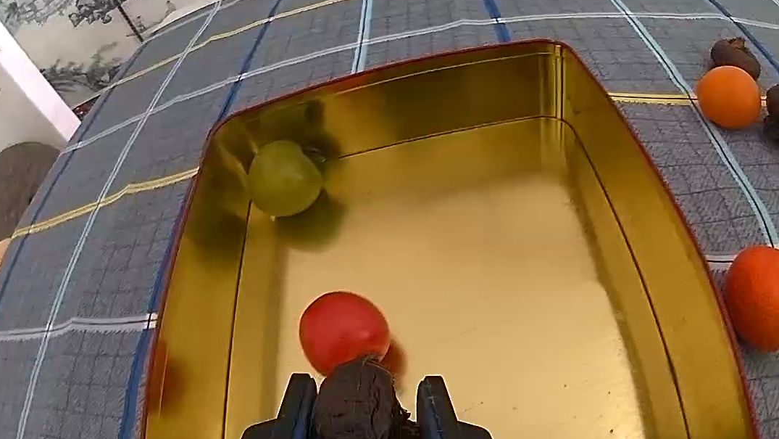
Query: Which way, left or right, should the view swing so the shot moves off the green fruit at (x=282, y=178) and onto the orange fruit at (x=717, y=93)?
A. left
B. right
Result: B.
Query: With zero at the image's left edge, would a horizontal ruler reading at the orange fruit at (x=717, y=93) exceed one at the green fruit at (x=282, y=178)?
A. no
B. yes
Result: B.
